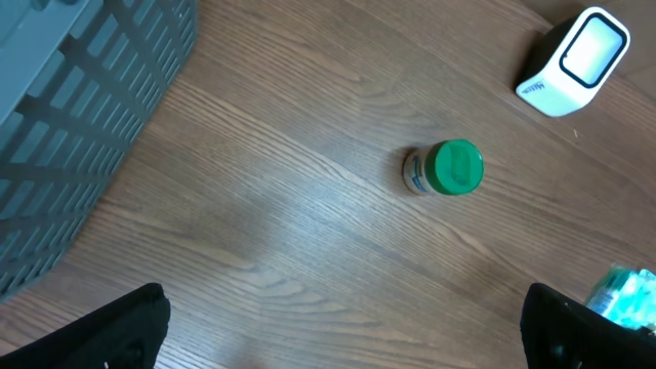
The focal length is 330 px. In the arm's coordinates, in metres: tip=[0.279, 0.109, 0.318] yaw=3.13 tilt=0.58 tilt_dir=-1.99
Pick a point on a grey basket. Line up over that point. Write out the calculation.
Grey basket: pixel (94, 52)
Going straight down, the gripper lands at: (261, 230)
Gap right in the image ≈ -0.109 m
Gap up in the image ≈ 0.116 m
Image right, in the arm's axes = (cos(yaw), sin(yaw)) = (cos(3.13), sin(3.13)) = (-1.000, 0.012)
Image up, in the arm's axes = (-sin(yaw), cos(yaw)) = (-0.012, -1.000)
Move = gap right × image right + gap up × image up = -0.109 × (-1.000, 0.012) + 0.116 × (-0.012, -1.000) = (0.108, -0.117) m
Goal = tip + move = (0.279, 0.109) + (0.108, -0.117) = (0.387, -0.008) m
Length of the move = √(0.108² + (-0.117)²) = 0.159 m
Lined up before moving (within 0.02 m)? 0.159 ≥ 0.02, so no
